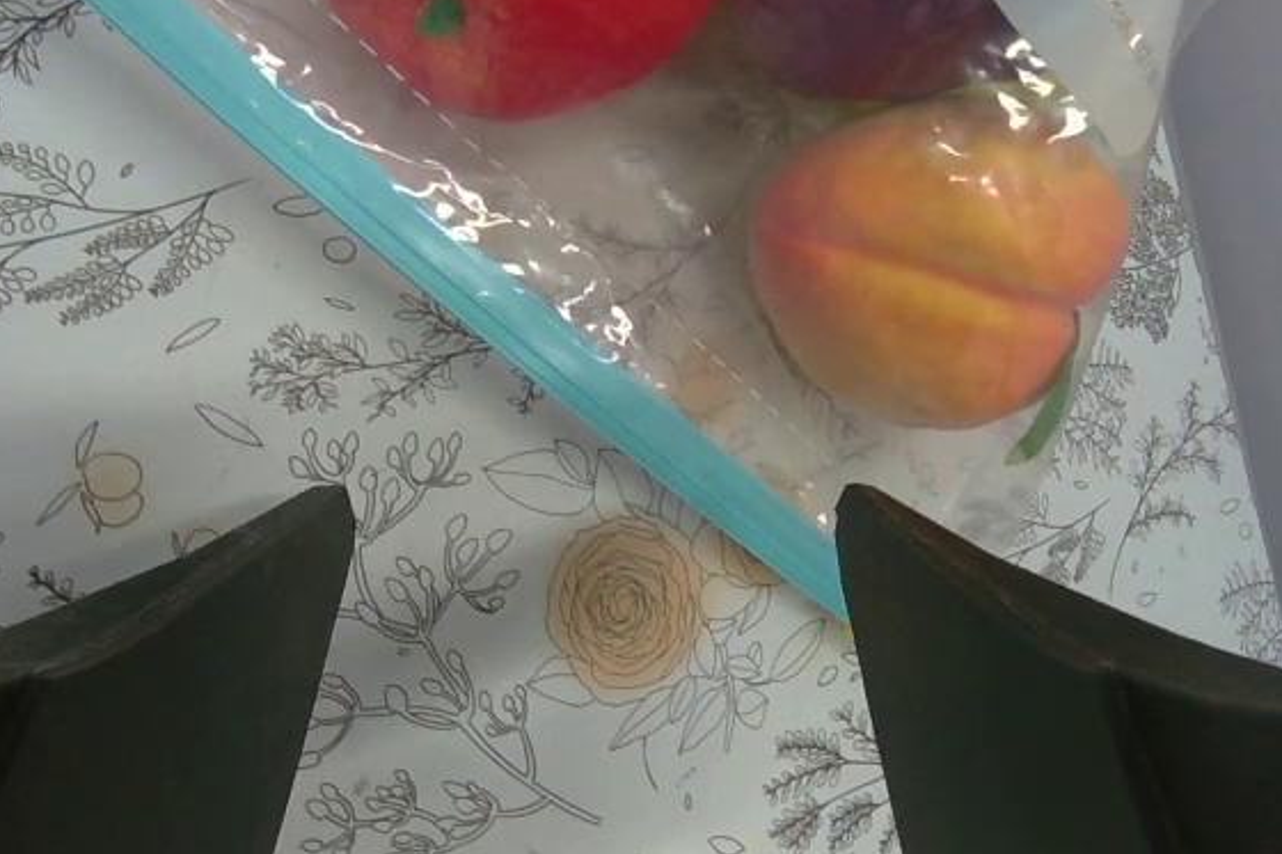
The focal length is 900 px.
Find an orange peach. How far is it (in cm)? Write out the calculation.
Location: (930, 243)
Edge pixels: (775, 176), (1074, 326)
Size in pixels = sqrt((1074 - 775)^2 + (326 - 176)^2) = 335 px
Physical size ≈ 6.8 cm
Depth = focal length * physical size / size in pixels = 900 * 6.8 / 335 = 18.3 cm
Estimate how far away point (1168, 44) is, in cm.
15.9
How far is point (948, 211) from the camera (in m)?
0.171
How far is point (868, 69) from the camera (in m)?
0.171
